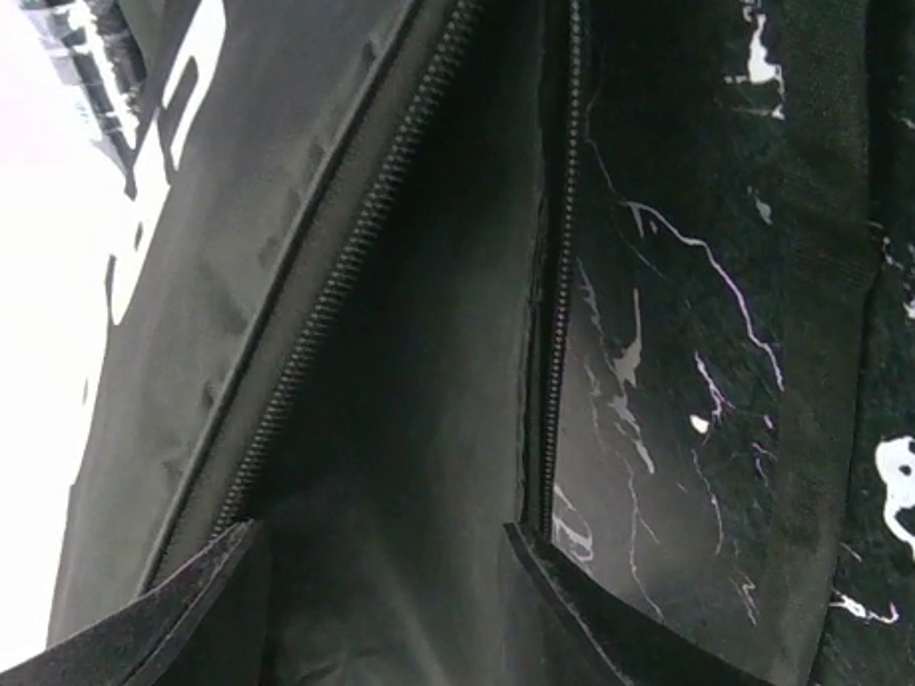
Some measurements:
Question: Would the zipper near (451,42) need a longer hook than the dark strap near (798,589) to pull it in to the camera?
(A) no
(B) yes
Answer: (A)

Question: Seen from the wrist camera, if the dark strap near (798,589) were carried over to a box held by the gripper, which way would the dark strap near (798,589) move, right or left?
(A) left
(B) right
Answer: (A)

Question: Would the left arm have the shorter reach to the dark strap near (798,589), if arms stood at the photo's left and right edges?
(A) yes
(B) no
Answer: (B)

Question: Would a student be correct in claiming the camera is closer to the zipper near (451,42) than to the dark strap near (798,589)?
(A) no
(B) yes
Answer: (B)

